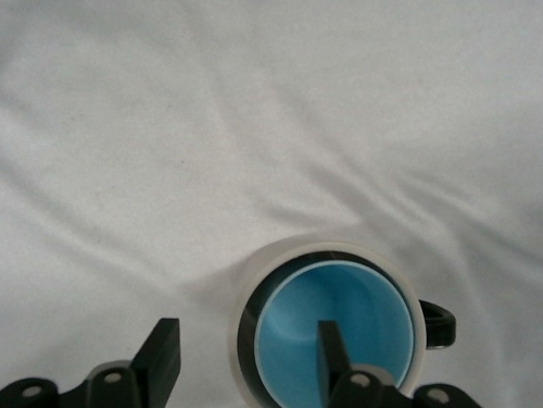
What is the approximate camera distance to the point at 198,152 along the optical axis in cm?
27.5

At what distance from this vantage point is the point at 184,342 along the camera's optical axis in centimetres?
27.4

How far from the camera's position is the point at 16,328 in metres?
0.265

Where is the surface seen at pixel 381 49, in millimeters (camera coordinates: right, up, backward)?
(76, 106, -285)

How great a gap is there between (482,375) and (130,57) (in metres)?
0.321

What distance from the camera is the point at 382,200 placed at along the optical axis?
0.286 m

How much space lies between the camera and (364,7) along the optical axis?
28.4 centimetres

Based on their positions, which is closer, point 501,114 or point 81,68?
point 81,68

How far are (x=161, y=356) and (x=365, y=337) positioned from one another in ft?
0.430

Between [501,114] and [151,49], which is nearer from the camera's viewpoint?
[151,49]

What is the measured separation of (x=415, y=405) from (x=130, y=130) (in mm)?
229

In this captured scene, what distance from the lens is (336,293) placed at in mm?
259

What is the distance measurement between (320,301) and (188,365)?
9.6cm

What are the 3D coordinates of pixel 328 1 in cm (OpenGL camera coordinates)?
(3.9, 13.8, -28.2)

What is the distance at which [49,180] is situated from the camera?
267 mm

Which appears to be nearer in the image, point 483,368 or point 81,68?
point 81,68

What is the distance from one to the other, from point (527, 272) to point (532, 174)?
0.227 ft

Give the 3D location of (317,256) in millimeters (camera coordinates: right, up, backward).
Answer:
(22, -24, -200)

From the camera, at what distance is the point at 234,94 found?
0.277 m

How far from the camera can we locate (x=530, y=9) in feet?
0.965

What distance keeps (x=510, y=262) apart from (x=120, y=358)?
272 millimetres
